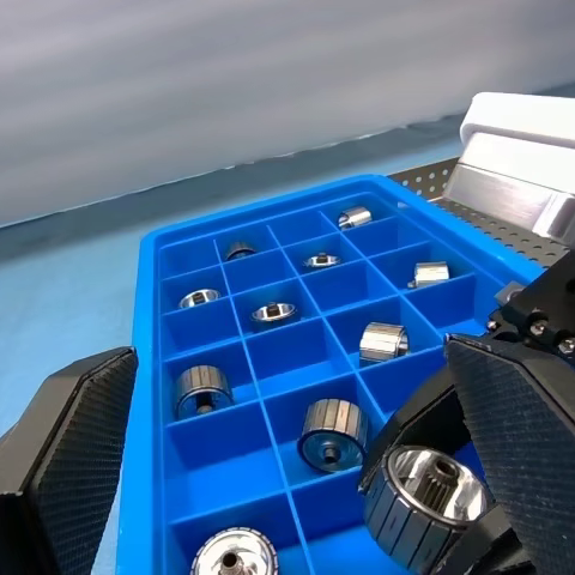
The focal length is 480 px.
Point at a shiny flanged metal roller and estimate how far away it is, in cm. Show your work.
Position in the image: (418, 515)
Endpoints: (379, 544), (454, 460)
Size in the image = √((454 - 379)² + (544 - 460)²) = 113 px
True size ≈ 3.6 cm
Depth = focal length × true size / size in the image = 480 × 3.6 / 113 = 15.3 cm
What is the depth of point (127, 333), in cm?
40.2
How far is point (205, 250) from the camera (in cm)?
41.2
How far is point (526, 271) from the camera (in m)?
0.251
